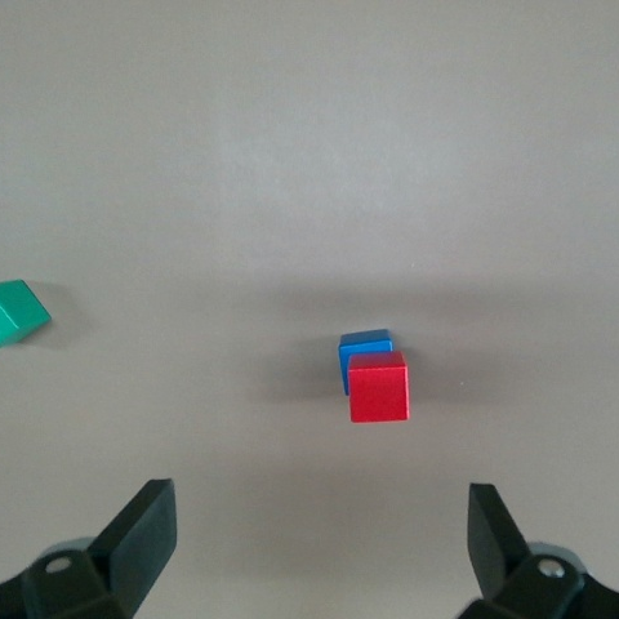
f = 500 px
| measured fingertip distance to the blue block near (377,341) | 305 millimeters |
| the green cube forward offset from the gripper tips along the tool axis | 302 millimeters |
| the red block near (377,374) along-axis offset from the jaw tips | 248 millimeters |
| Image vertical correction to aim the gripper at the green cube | up |
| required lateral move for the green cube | left |
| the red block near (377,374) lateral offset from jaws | right 28 millimeters |
